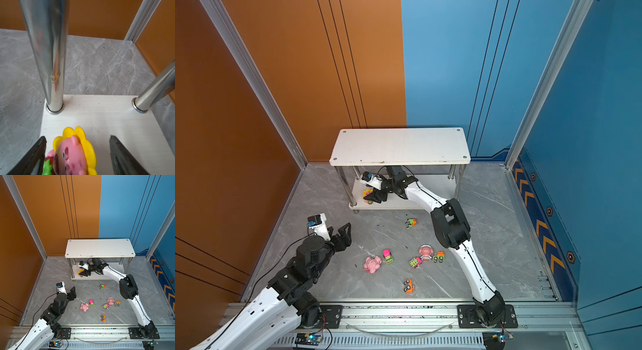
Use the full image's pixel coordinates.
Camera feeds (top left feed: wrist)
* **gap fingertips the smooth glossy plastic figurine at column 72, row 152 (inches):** 0.4
